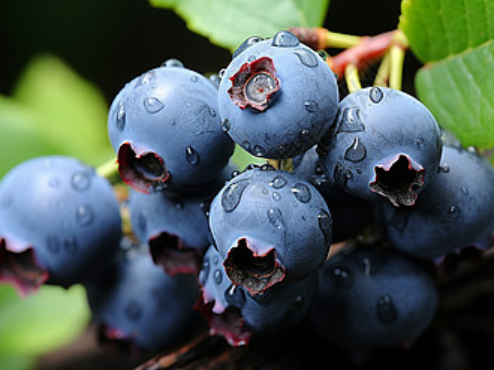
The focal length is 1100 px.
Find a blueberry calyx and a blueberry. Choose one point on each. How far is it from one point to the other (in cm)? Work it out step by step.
Blueberry calyx: pixel (253, 267), depth ≈ 11.8 cm
Blueberry: pixel (53, 223), depth ≈ 13.4 cm
Gap in the image plane ≈ 2.6 cm
Depth gap = 13.4 - 11.8 = 1.6 cm
Straight-line distance = sqrt(gap in the image plane^2 + depth gap^2) = sqrt(2.6^2 + 1.6^2) = 3.1 cm
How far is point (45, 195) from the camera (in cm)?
13.5
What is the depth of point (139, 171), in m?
0.126
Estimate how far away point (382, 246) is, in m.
0.136
